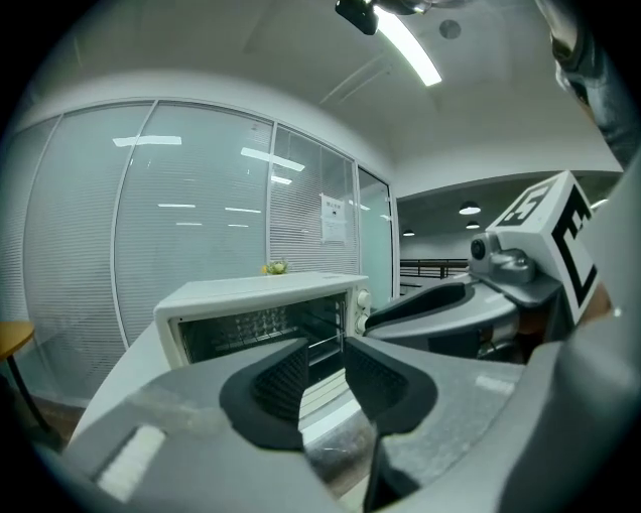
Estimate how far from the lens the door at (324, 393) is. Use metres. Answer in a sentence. It's roughly 0.27 metres from the lens.
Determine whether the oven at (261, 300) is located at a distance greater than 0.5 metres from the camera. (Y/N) N.
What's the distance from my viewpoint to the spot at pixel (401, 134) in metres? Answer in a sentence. It's about 2.19 metres away.
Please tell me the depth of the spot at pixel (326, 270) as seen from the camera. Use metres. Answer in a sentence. Its depth is about 1.49 metres.
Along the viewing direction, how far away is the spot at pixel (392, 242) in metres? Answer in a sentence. That's 2.35 metres.
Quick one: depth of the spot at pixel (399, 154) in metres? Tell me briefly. 2.29 metres from the camera.
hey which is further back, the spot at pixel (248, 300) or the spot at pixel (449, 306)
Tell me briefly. the spot at pixel (248, 300)
